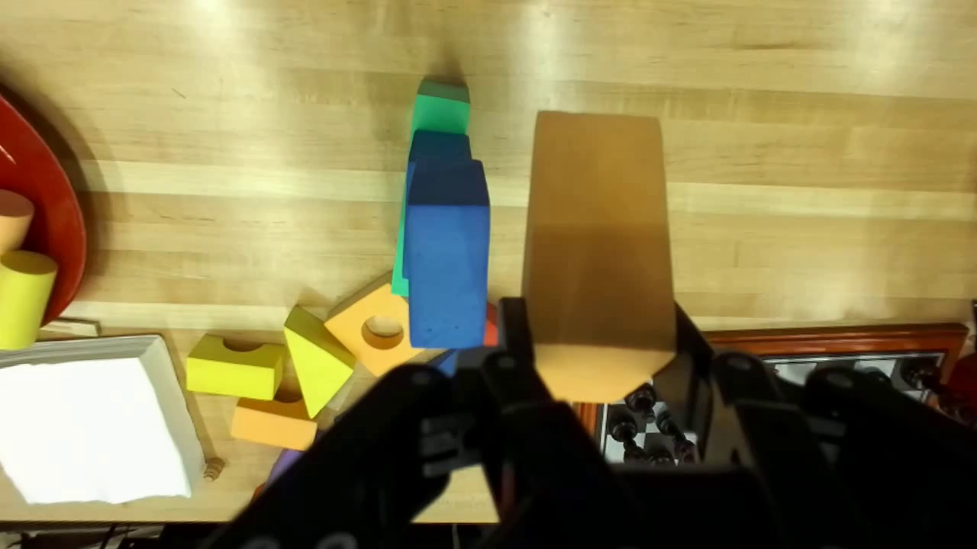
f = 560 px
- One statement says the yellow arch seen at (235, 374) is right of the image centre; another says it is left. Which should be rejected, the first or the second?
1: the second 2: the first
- 2
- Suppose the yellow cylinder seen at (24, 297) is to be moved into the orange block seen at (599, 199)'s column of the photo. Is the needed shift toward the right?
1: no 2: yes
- 2
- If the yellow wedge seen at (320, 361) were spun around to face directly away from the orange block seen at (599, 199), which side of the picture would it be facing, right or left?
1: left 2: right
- 1
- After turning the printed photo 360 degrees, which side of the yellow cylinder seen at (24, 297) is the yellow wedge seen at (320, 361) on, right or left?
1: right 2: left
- 1
